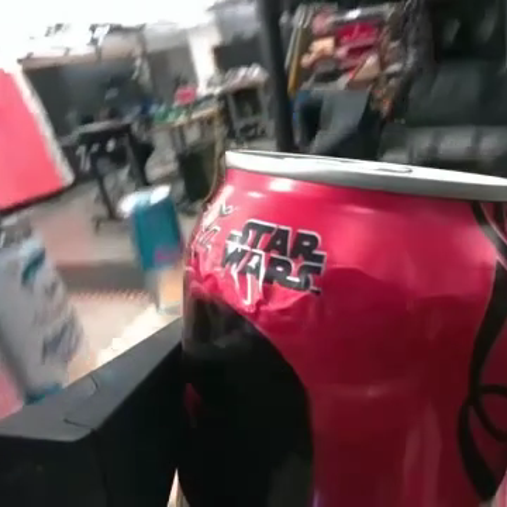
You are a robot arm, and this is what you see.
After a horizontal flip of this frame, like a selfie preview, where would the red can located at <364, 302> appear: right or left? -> left
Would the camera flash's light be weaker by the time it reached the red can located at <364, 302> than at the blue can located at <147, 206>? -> no
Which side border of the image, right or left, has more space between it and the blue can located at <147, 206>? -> right
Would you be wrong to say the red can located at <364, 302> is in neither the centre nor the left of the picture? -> no
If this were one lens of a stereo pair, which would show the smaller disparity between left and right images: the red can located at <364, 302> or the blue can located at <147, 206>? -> the blue can
